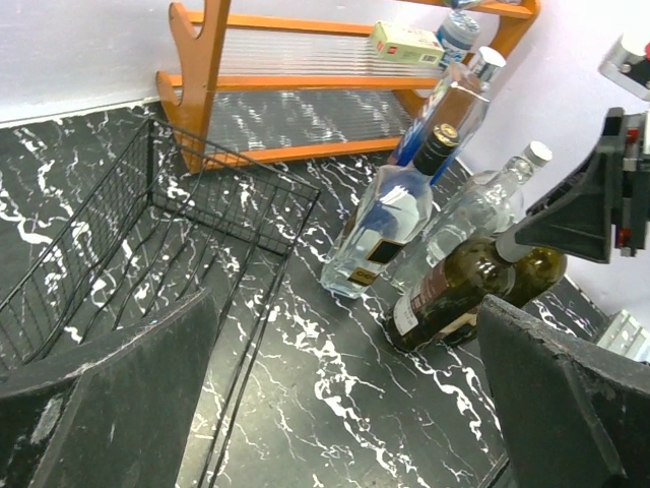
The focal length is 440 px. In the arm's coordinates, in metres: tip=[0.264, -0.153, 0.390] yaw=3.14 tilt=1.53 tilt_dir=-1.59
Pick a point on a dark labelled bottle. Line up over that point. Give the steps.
Dark labelled bottle: pixel (435, 309)
Where the gripper would land: (199, 481)
Error right in the picture ≈ 0.213 m
Error up in the picture ≈ 0.171 m
Picture right, in the arm's axes = (cos(yaw), sin(yaw)) = (cos(3.14), sin(3.14)) = (-1.000, 0.002)
Picture up, in the arm's axes = (-sin(yaw), cos(yaw)) = (-0.002, -1.000)
Move = error right · picture right + error up · picture up = 0.213 · (-1.000, 0.002) + 0.171 · (-0.002, -1.000) = (-0.213, -0.171) m
Goal = tip + move = (0.264, -0.153) + (-0.213, -0.171) = (0.051, -0.324) m
Length of the move = √((-0.213)² + (-0.171)²) = 0.273 m
Already lined up (within 0.02 m)? 0.273 ≥ 0.02, so no
